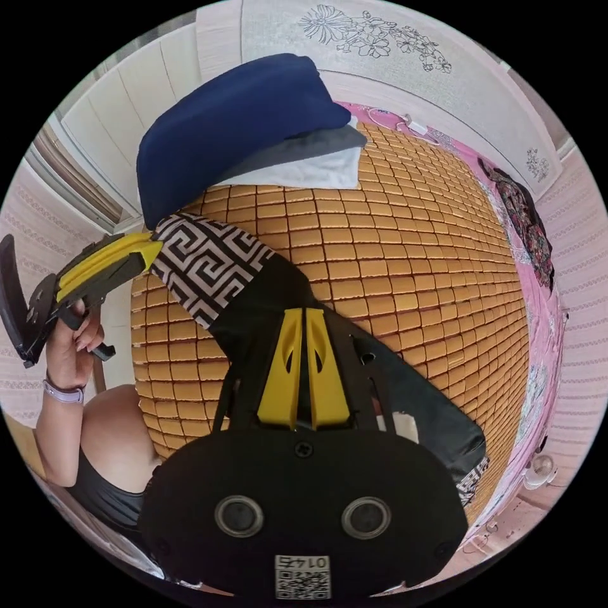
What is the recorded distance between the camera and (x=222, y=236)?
0.504 feet

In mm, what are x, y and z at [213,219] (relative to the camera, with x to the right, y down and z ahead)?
(-93, -94, 156)

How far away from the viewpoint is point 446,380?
0.144 m

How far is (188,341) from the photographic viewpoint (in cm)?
13.9

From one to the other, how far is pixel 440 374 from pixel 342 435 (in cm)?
16.4

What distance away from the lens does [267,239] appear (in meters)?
0.157

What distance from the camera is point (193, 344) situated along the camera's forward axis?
0.139m

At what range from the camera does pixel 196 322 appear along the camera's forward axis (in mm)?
142

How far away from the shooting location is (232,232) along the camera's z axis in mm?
154

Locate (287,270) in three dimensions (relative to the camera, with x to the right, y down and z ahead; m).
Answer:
(-0.014, -0.035, 0.152)

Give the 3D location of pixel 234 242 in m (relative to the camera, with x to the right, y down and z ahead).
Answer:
(-0.066, -0.064, 0.154)

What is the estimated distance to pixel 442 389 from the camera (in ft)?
0.473

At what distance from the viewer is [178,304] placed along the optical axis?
14.2cm
